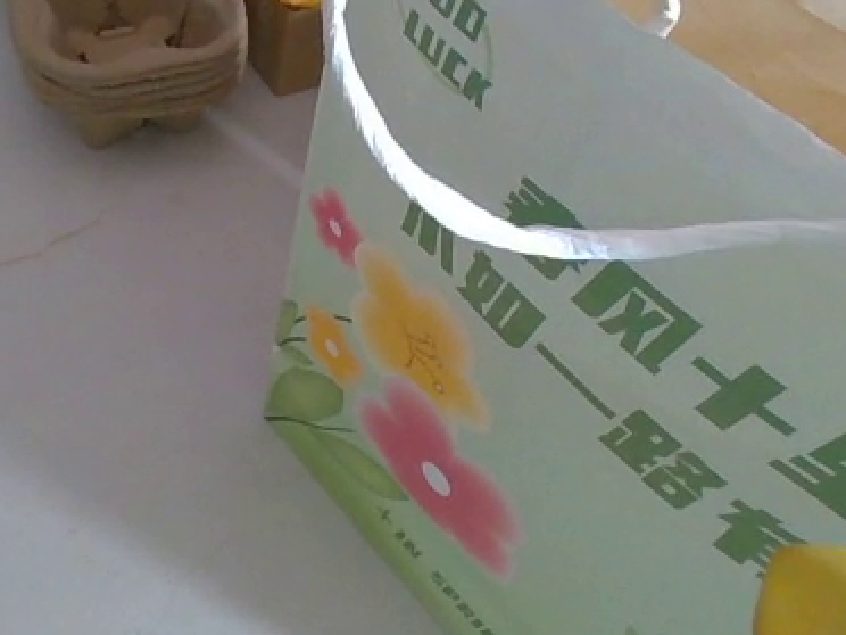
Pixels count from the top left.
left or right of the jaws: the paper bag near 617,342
right
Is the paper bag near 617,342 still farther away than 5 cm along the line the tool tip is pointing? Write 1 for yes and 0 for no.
1
